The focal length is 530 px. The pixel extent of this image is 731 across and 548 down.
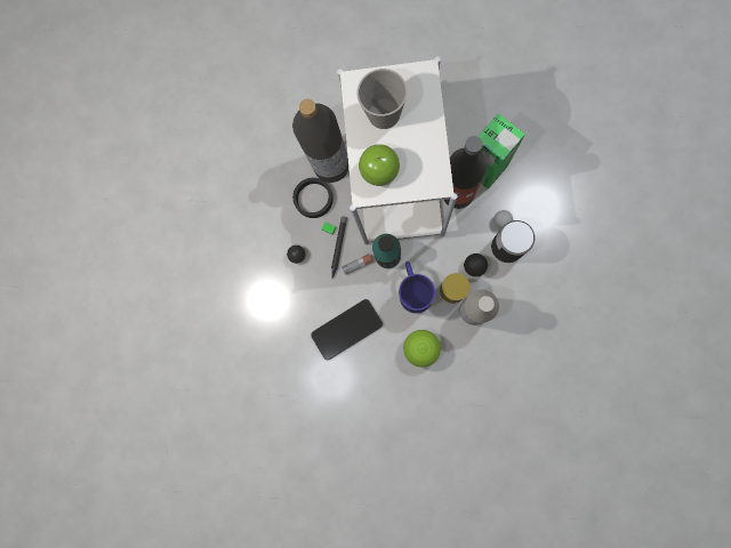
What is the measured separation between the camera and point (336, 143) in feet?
3.538

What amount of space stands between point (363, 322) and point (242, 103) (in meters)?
0.616

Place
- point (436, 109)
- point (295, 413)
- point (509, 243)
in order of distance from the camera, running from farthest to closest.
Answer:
point (295, 413), point (509, 243), point (436, 109)

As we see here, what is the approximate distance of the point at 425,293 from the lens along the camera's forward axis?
121.0cm

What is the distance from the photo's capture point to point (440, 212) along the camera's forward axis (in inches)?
48.19

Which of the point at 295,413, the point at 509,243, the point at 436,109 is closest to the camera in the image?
the point at 436,109

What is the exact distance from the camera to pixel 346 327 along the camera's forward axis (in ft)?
3.968

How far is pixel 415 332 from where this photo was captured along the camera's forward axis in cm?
114.9

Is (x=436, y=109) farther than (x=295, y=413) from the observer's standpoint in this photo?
No

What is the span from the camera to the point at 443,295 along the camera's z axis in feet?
3.782

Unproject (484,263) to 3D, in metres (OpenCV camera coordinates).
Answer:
(0.260, -0.024, 1.166)

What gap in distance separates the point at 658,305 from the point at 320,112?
0.833 metres

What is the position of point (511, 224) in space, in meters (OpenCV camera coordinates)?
(0.302, -0.103, 1.110)

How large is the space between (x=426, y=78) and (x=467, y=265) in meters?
0.413

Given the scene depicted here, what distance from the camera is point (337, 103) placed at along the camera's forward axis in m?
1.294

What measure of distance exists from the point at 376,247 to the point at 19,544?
104.9cm

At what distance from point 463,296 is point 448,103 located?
0.475 m

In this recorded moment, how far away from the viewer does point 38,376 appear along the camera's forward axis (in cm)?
125.9

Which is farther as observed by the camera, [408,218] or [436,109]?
[408,218]

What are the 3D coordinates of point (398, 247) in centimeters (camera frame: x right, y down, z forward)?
(6.8, -5.6, 111.9)

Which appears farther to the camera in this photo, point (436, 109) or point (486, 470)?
point (486, 470)

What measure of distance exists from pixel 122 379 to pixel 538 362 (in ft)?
3.110

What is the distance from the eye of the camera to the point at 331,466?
1.178 metres
